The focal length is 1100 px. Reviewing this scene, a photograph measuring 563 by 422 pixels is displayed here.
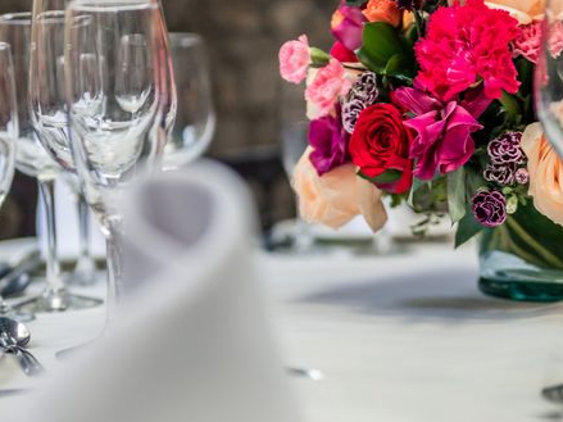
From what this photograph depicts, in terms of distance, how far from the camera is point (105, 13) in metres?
0.82

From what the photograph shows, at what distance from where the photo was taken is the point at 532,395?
74cm

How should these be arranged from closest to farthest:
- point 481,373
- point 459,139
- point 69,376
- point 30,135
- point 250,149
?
1. point 69,376
2. point 481,373
3. point 459,139
4. point 30,135
5. point 250,149

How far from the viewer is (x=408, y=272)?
50.4 inches

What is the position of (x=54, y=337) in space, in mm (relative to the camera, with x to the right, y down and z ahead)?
(-202, 113, 981)

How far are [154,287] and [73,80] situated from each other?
42 cm

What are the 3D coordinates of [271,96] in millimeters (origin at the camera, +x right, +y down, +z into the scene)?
(-39, -439, 4214)

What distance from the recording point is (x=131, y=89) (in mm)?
849

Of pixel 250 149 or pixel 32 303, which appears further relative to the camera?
pixel 250 149

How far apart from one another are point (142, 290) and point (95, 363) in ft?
0.27

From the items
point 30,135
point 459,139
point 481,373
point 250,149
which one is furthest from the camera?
point 250,149

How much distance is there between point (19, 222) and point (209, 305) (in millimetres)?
2661

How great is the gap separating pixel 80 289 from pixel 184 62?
503 mm

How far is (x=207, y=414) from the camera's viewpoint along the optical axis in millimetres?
445

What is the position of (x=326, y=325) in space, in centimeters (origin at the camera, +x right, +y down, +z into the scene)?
(4, 10, 101)

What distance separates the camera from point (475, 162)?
3.35ft

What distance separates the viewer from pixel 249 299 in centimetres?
47

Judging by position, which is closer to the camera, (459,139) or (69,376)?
(69,376)

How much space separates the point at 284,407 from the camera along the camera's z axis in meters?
0.48

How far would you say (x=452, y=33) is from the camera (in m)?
0.97

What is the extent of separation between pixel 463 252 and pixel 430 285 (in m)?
0.23

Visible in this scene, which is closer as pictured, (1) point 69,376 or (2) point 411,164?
(1) point 69,376

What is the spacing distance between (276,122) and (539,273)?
3.22 meters
